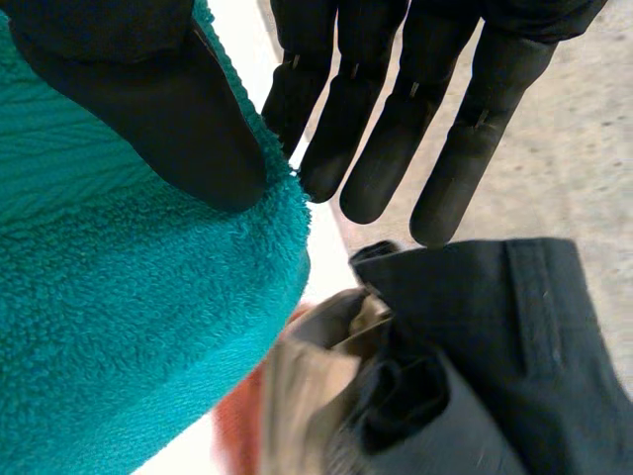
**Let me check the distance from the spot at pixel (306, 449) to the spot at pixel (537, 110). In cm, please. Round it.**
They're about 49 centimeters apart.

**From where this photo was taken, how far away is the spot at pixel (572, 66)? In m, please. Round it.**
It's roughly 0.47 meters from the lens.

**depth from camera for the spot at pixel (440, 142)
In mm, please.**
Maybe 530 millimeters.

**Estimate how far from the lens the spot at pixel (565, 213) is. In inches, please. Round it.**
I'd estimate 20 inches.

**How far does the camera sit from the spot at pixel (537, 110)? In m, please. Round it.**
About 0.49 meters from the camera.

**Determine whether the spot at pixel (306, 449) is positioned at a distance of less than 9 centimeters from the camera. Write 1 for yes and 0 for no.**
0

